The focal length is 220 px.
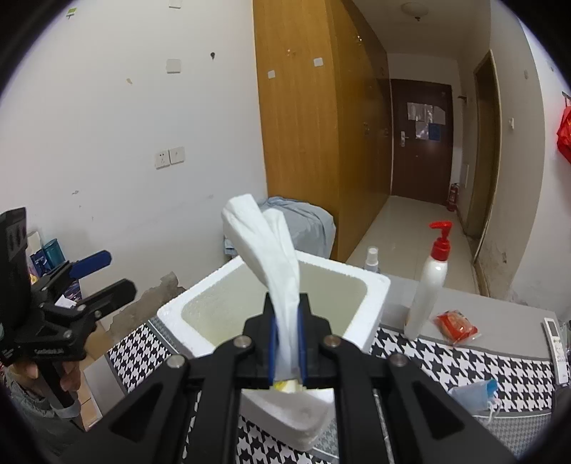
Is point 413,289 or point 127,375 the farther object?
point 413,289

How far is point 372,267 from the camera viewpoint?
1.089ft

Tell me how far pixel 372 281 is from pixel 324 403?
0.135 metres

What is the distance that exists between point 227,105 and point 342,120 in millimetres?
733

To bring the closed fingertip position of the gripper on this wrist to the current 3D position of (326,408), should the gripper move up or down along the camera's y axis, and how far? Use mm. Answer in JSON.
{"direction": "down", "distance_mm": 64}

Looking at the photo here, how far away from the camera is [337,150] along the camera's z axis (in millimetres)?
1229

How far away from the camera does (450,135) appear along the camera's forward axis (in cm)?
237.3

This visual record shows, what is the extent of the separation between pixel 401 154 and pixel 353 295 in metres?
3.666

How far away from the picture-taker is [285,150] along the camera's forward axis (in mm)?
1428

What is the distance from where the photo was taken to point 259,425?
0.177 m

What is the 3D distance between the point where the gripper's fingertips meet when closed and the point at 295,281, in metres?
0.027

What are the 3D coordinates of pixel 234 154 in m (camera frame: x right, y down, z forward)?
(-0.335, -0.574, 1.316)

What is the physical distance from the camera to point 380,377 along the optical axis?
0.203 feet

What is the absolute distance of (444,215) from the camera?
101.51 inches

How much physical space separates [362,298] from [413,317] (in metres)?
0.143

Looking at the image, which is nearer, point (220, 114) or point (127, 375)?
point (127, 375)

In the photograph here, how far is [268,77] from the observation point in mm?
1208

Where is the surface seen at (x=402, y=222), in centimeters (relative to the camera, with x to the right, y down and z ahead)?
(144.7, -24.8, 243.6)

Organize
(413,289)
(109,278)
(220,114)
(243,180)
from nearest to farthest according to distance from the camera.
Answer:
1. (413,289)
2. (109,278)
3. (220,114)
4. (243,180)

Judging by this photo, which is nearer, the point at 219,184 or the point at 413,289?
the point at 413,289

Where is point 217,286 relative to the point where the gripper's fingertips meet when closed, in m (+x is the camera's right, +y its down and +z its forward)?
(-0.076, 0.012, 0.101)

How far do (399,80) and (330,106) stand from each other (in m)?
2.702

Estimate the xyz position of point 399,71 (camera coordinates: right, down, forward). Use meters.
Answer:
(1.816, -2.759, 2.334)

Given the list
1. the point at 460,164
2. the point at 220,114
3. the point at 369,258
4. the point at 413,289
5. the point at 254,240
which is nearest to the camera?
the point at 254,240

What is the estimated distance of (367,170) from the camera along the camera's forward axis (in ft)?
6.149

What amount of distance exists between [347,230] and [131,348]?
1597 millimetres

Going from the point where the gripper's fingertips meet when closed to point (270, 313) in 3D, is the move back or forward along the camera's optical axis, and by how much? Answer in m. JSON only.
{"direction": "back", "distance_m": 0.034}
